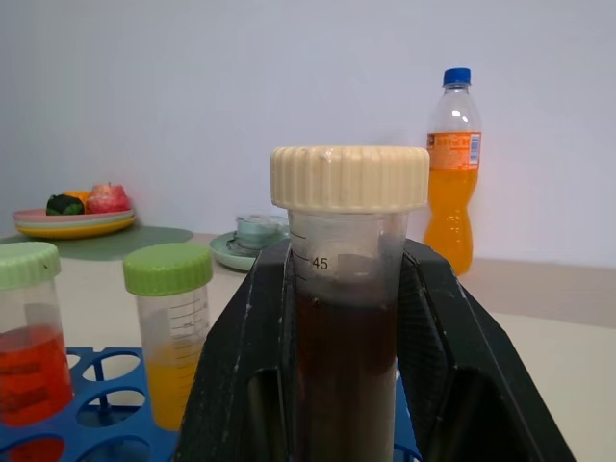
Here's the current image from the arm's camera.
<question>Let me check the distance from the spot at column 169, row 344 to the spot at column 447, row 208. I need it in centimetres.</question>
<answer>38.5 centimetres.</answer>
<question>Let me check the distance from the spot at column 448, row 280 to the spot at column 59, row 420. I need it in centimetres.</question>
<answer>17.4 centimetres.</answer>
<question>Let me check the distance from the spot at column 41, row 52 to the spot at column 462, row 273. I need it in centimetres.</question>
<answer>91.9 centimetres.</answer>
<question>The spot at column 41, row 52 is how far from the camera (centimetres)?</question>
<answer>78.7 centimetres.</answer>
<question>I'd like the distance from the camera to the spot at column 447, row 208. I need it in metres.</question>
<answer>0.454 metres.</answer>
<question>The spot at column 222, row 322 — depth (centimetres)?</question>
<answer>6.6 centimetres.</answer>
